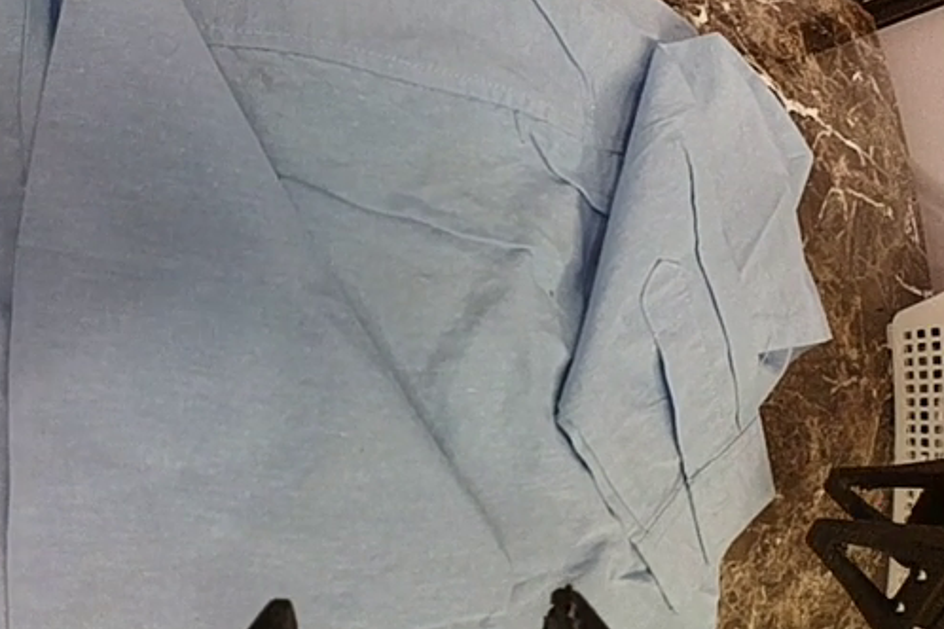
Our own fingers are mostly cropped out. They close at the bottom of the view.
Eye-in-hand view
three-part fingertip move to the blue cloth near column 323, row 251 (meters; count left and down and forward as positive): +0.03, -0.01, +0.13
